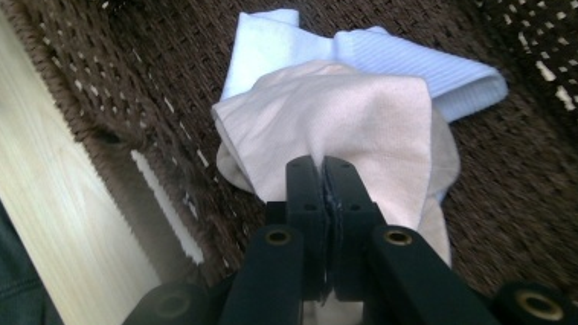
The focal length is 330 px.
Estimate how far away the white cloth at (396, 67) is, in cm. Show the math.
Real span ≈ 18.7 cm
Edges: (234, 51), (502, 78)
Span in pixels = √((502 − 234)² + (78 − 51)²) = 269 px
Depth = focal length × real span ÷ span in pixels = 330 × 18.7 ÷ 269 = 22.9 cm
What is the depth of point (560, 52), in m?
0.212
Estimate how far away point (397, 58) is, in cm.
22.4
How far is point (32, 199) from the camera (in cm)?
28.4
